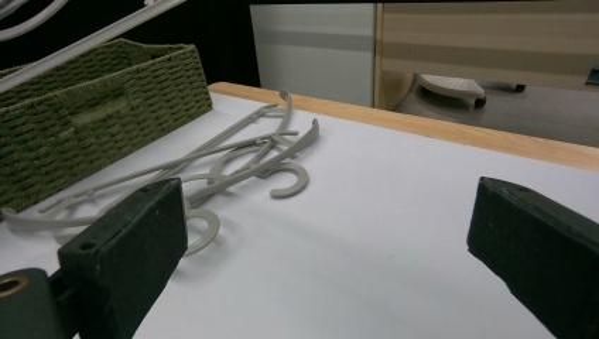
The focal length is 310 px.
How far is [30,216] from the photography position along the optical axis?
0.39m

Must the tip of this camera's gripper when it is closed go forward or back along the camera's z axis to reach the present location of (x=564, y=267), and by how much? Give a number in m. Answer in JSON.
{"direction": "back", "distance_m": 0.048}

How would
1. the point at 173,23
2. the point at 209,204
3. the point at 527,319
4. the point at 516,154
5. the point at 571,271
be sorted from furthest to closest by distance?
1. the point at 173,23
2. the point at 516,154
3. the point at 209,204
4. the point at 527,319
5. the point at 571,271

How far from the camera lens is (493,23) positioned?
3.795 feet

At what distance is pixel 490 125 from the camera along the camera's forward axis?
61.17 inches

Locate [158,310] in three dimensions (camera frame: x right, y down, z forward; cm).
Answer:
(-11.9, 12.0, 25.9)

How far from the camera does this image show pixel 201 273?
285 mm

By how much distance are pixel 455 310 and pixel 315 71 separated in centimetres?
157.9

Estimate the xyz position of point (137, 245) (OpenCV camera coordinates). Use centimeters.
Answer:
(-3.5, 1.7, 6.7)

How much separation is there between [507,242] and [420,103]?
1929mm

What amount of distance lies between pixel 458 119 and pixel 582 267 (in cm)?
179.1

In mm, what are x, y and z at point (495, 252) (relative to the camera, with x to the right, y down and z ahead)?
(53, 22, 82)

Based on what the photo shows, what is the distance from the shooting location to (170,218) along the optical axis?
0.08 metres

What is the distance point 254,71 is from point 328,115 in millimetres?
1207

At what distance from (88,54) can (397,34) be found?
3.951ft

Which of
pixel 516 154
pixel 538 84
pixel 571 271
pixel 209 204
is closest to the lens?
pixel 571 271

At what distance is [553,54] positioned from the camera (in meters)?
1.11

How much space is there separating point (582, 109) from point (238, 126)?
1.89 metres

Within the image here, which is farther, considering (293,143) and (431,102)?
(431,102)

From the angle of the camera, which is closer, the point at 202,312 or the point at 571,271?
the point at 571,271

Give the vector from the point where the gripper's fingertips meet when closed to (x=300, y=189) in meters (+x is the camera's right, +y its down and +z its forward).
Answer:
(-0.007, 0.018, 0.252)

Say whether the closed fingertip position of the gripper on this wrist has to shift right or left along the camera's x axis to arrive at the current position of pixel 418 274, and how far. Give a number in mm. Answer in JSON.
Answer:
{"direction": "right", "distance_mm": 93}

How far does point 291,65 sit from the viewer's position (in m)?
1.74

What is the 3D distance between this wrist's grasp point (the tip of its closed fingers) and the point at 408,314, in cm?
17.7

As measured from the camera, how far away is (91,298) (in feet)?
0.19

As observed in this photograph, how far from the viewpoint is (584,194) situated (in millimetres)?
311

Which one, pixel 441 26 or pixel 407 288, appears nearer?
pixel 407 288
